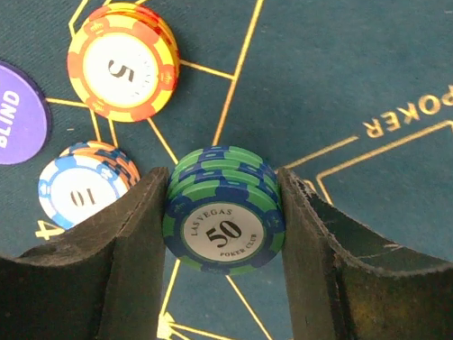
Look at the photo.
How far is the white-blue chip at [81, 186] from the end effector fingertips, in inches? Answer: Measured at the fingertips, my distance to the white-blue chip at [81, 186] is 2.4 inches.
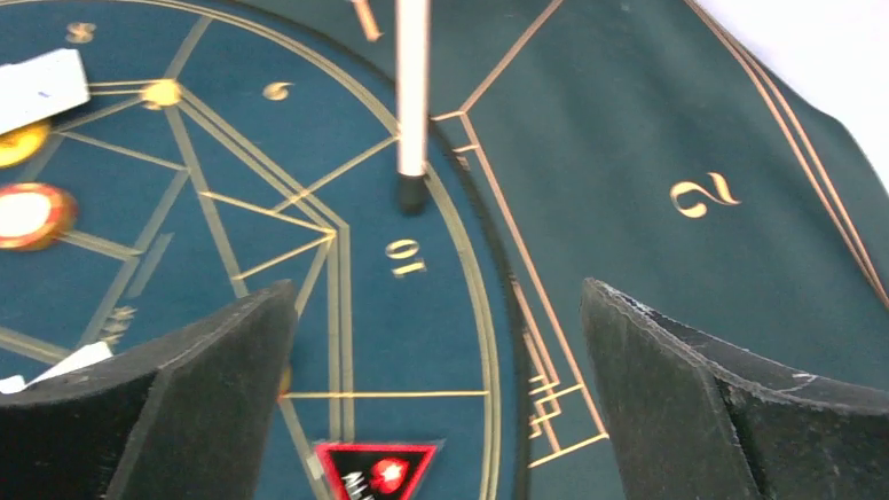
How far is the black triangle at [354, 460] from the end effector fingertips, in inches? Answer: Measured at the fingertips, my distance to the black triangle at [354, 460] is 5.3 inches.
